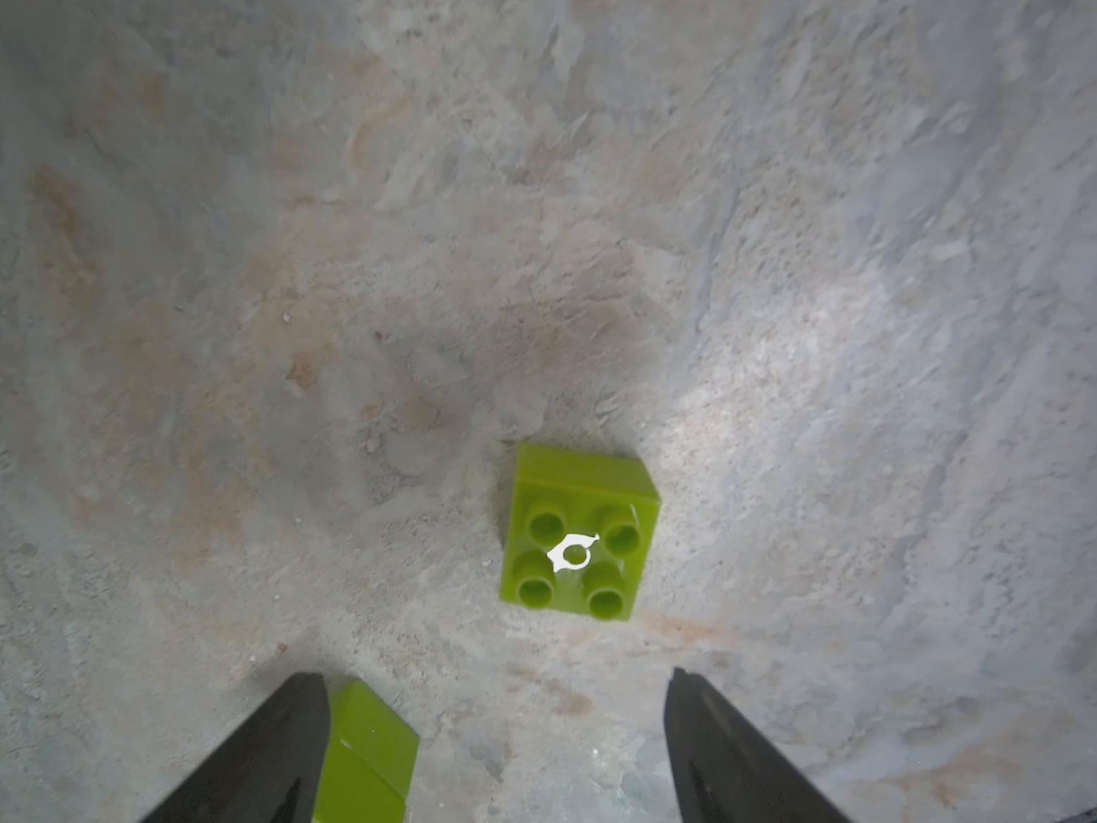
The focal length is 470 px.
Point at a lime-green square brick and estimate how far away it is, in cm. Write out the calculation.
Pixel: (588, 495)
Edges: (570, 612), (592, 454)
Size in the image = sqrt((592 - 570)**2 + (612 - 454)**2) = 160 px
Real size ~ 3.6 cm
Depth = focal length * real size / size in the image = 470 * 3.6 / 160 = 10.6 cm
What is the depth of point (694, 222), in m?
0.09
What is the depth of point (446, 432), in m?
0.11
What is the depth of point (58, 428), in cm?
11.9
